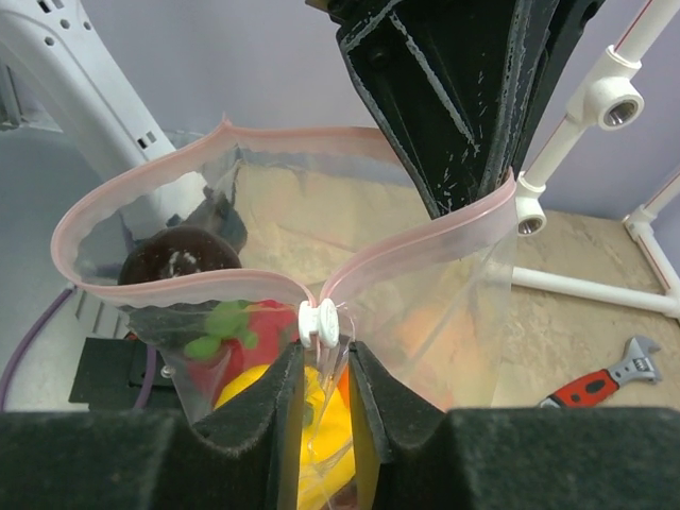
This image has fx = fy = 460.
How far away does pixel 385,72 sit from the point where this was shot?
16.2 centimeters

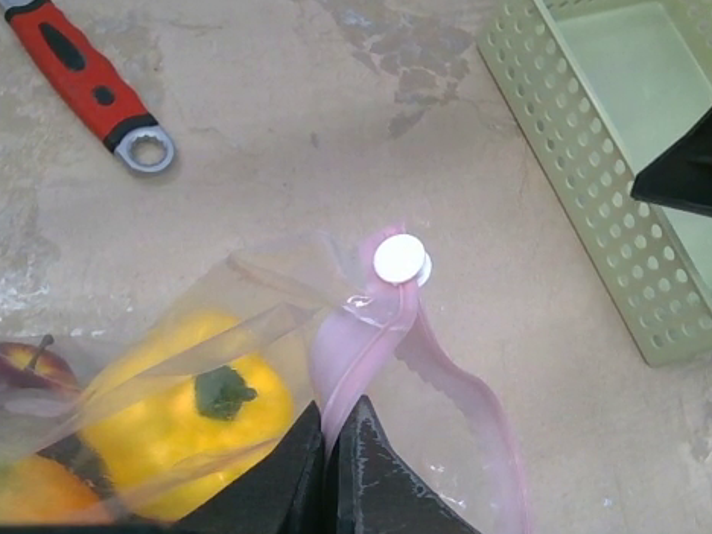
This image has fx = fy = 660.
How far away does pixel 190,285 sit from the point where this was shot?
37.8 centimeters

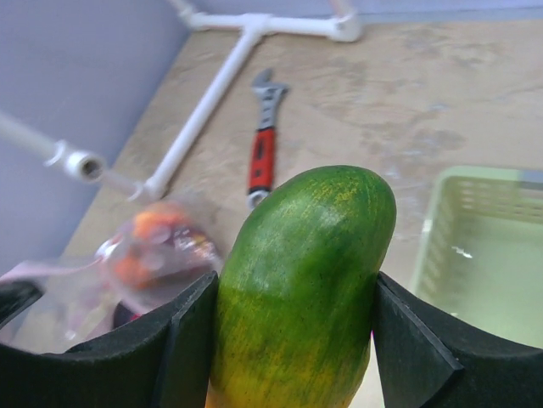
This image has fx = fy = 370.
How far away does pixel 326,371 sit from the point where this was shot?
11.3 centimeters

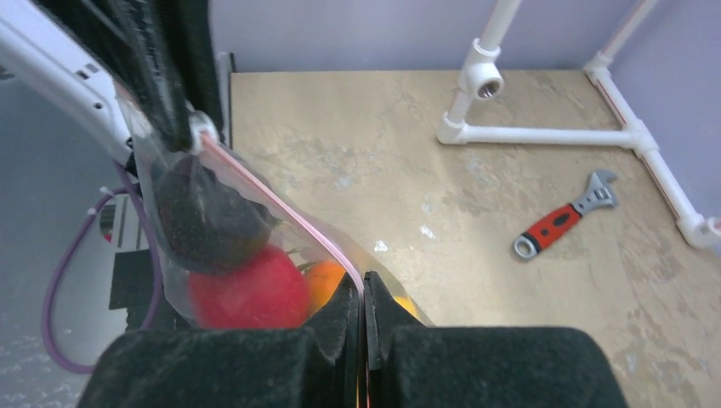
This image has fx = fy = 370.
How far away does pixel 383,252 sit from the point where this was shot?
48.0 centimeters

